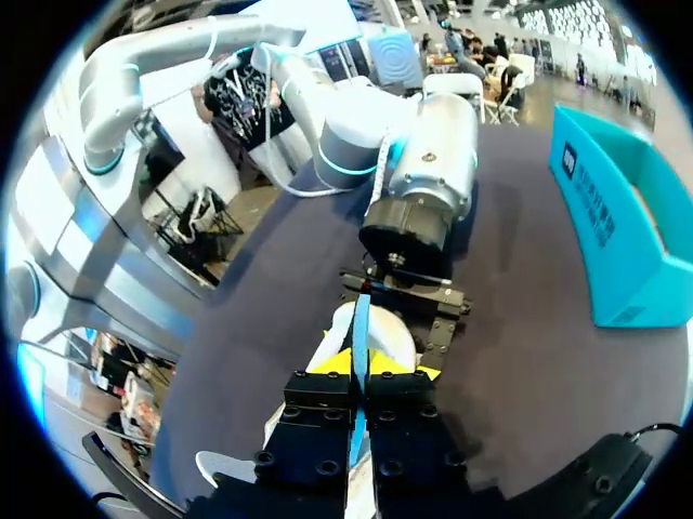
Query: Please report the distance between the lens and the surface at (255, 176).
Result: 2.565 m.
Query: Estimate the camera's range to the surface at (399, 300).
Result: 0.225 m.
Query: what depth is the surface at (431, 293) at
Result: 0.192 m.
Query: Camera distance of the surface at (506, 389)?
Result: 0.174 m.
